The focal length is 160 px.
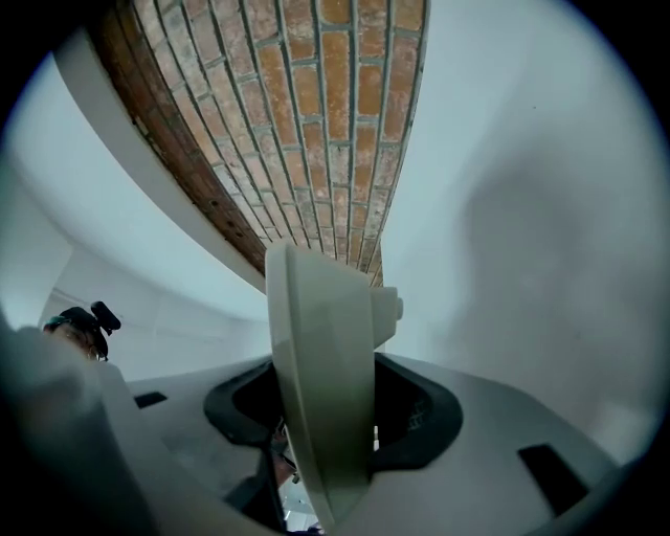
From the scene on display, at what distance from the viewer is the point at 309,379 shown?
73 millimetres

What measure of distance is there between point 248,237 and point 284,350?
2.309 feet

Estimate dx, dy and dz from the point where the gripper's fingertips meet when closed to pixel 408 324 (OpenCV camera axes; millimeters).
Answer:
(174, 67, 224)

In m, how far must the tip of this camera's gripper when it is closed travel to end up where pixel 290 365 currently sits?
0.040

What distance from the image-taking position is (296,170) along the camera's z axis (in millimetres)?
363

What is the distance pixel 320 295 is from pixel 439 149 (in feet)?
0.900

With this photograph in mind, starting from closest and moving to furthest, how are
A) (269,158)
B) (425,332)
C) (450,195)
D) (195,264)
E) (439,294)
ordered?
(450,195)
(439,294)
(425,332)
(269,158)
(195,264)

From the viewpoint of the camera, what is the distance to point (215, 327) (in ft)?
5.830

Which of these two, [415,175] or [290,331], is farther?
[415,175]

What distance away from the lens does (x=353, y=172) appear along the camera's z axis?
0.360m

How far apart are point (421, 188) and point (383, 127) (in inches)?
6.11

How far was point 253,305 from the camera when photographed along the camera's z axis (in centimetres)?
124.3

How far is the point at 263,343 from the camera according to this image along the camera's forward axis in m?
2.299

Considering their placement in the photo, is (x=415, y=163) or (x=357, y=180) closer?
(x=415, y=163)

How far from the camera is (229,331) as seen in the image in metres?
2.048

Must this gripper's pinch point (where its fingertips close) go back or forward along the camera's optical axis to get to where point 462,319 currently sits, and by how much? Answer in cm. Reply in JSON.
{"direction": "forward", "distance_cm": 5.5}

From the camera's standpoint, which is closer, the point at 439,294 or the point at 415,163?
the point at 439,294

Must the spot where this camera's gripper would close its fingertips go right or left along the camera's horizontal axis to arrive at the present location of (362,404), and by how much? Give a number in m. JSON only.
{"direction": "right", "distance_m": 0.024}

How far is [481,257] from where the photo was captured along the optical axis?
0.133m

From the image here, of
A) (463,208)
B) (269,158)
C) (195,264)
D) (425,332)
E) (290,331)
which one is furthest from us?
(195,264)

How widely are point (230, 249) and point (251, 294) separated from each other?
0.420 metres

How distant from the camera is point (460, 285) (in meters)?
0.169

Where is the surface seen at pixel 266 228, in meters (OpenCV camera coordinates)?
(-0.276, -0.171, 0.592)

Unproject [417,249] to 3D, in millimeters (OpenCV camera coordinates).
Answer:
(164, -44, 294)

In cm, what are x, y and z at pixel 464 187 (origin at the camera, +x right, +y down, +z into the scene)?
(15.3, -10.0, 14.4)

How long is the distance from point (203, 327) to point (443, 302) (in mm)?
2335

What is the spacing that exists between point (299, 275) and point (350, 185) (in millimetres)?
404
